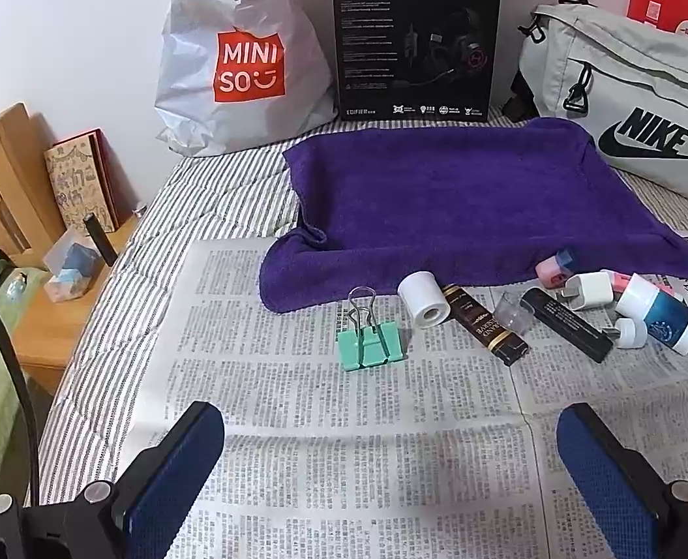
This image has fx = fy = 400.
Operator: From where this photo was taken, how far away is the surface at (338, 145)? Reply in plain English.
Robot: Around 43.1 centimeters.
Operator: How far is the surface at (642, 218) from where the picture was taken? Reply in plain English.
Robot: Roughly 30.2 centimeters.
Operator: How far from the surface at (137, 83) is the surface at (188, 312)? Reply in plain English.
Robot: 52.4 centimeters
